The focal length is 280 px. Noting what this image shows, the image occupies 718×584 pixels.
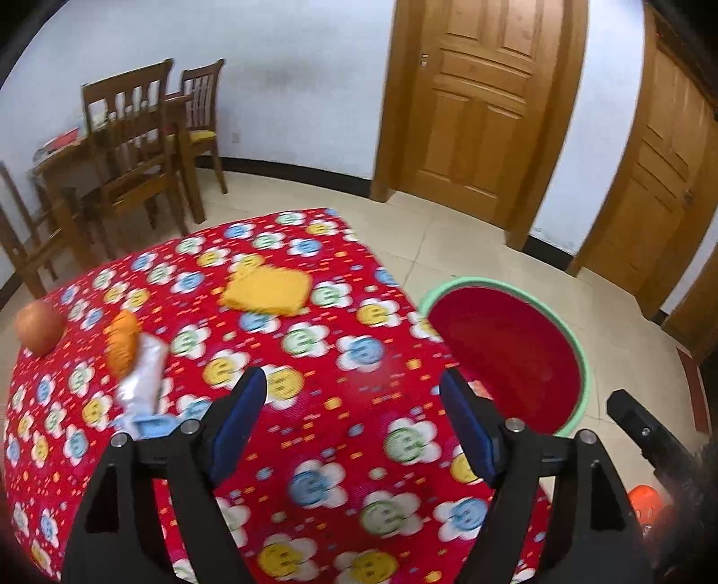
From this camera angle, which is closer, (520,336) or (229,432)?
(229,432)

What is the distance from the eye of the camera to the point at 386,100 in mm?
1182

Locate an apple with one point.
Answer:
[39,325]

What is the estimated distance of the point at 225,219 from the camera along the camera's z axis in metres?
1.39

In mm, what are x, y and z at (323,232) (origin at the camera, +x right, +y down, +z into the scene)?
(-42, -86, 353)

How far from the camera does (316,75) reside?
3.942 feet

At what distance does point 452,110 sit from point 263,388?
1715mm

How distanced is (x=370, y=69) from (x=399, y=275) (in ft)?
3.66

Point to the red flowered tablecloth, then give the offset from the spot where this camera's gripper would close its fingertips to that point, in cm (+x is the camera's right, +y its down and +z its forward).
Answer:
(313, 449), offset (-2.9, 6.9, 3.7)

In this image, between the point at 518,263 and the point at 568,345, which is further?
the point at 518,263

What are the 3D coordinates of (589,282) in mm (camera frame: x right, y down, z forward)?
(1513, -96, 1310)

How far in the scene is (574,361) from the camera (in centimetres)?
26.7

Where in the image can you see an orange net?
(122, 343)

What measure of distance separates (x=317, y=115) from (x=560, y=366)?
5.552 feet

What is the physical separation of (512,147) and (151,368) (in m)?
1.78

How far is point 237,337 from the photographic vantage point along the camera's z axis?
226 mm

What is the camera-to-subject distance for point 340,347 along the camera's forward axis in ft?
0.75

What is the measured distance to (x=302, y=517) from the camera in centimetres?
13.2

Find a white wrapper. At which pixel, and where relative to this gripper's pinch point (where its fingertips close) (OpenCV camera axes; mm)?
(143, 382), offset (-163, 31, 28)

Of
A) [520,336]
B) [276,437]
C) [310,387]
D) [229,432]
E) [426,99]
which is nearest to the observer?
[229,432]

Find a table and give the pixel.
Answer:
[61,163]

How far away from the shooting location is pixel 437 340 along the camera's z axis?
0.801ft
